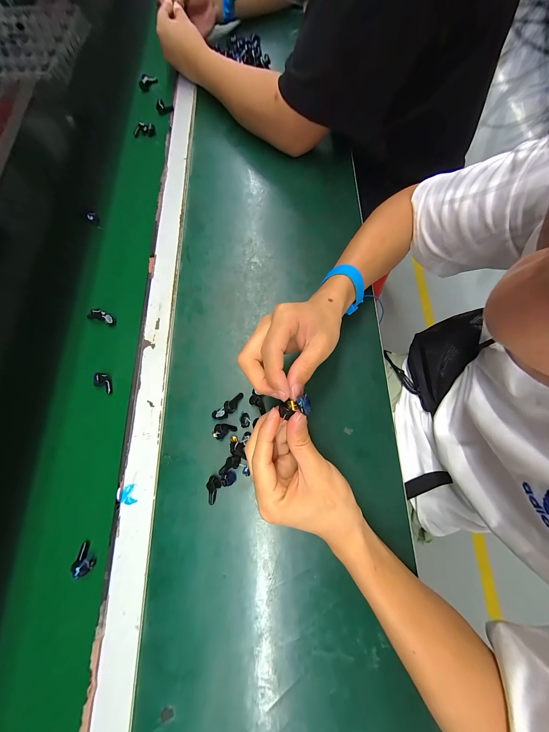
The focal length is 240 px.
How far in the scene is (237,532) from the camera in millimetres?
280

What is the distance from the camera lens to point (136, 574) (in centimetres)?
27.1

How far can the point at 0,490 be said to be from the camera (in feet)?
3.196

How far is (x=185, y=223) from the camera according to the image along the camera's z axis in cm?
40.7

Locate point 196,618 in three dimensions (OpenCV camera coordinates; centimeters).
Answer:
(-8.3, 27.1, 26.1)

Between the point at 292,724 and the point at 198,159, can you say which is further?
the point at 198,159

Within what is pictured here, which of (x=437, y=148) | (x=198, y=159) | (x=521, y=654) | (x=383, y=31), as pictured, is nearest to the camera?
(x=521, y=654)

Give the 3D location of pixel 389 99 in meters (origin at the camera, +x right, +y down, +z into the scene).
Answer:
(0.196, -0.455, 0.415)

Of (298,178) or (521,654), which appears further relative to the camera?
(298,178)

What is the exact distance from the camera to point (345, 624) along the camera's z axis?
0.255 m

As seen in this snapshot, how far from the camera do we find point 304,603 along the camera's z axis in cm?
26.0

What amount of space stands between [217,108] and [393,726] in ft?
3.012

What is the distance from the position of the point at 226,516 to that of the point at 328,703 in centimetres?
19.6

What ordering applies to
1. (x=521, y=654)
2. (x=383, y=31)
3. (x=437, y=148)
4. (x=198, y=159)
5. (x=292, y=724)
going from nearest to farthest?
(x=521, y=654) → (x=292, y=724) → (x=383, y=31) → (x=198, y=159) → (x=437, y=148)

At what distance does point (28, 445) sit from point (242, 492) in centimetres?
135.3

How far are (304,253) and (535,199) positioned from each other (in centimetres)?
25.3

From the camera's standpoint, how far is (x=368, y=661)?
0.807 feet

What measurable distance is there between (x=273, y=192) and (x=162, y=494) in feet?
1.603

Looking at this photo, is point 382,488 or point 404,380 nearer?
point 382,488

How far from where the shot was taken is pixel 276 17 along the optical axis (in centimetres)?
55.7

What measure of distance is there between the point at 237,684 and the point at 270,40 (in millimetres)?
1040

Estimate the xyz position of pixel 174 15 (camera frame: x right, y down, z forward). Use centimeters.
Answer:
(-17.9, -63.0, 43.6)

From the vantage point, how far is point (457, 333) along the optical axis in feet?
1.297
